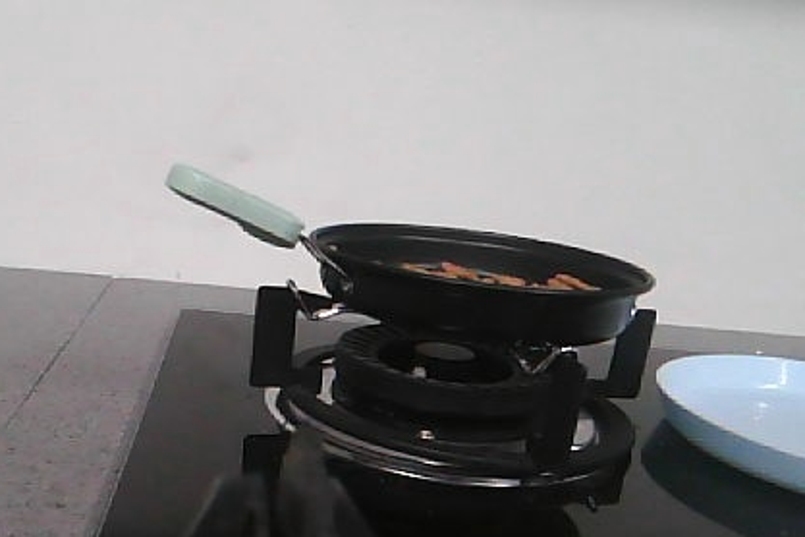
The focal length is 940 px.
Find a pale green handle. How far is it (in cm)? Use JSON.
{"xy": [261, 217], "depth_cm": 40.5}
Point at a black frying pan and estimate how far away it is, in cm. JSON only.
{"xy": [437, 302], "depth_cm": 39.5}
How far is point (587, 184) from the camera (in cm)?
72.9
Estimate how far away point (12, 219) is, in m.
0.732
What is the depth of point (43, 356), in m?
0.539
